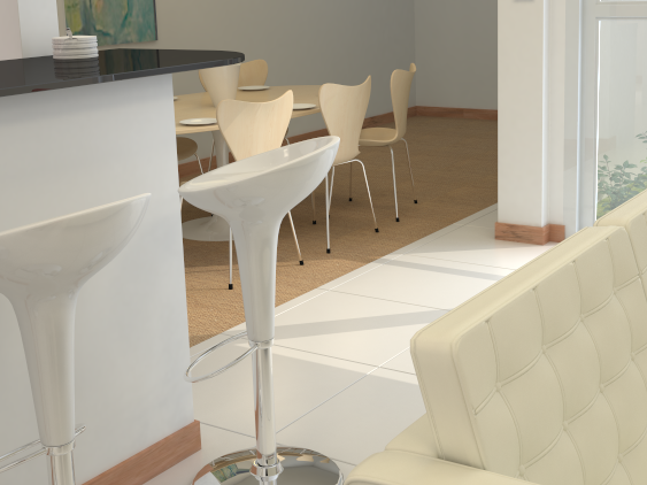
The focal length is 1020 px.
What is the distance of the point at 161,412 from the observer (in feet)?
10.1

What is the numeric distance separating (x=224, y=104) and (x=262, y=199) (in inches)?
85.3

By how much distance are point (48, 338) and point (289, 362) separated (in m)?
1.82

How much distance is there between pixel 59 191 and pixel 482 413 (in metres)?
1.53

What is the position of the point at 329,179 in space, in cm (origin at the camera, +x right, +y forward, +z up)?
(4, 736, 46)

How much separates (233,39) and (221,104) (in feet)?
11.2

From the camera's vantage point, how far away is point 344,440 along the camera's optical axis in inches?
129

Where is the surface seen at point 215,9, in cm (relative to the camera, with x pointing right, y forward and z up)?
(-83, 772, 178)

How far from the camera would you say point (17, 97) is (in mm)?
2511

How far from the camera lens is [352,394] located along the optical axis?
3608 mm

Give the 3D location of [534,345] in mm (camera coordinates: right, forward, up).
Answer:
(348, 1675, -169)

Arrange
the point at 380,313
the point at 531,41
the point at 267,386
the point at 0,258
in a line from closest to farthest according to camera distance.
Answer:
the point at 0,258, the point at 267,386, the point at 380,313, the point at 531,41

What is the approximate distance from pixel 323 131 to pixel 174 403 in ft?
20.2

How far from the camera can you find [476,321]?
155 centimetres

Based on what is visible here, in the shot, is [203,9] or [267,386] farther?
[203,9]

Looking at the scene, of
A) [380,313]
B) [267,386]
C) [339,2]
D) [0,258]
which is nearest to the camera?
[0,258]

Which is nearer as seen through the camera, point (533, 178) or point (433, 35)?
point (533, 178)

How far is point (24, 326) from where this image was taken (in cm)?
218

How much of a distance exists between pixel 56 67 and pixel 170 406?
106cm

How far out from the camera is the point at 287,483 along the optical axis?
291 centimetres

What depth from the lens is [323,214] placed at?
6.31 m

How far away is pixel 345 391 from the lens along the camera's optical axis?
364 centimetres

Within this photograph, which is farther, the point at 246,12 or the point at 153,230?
the point at 246,12
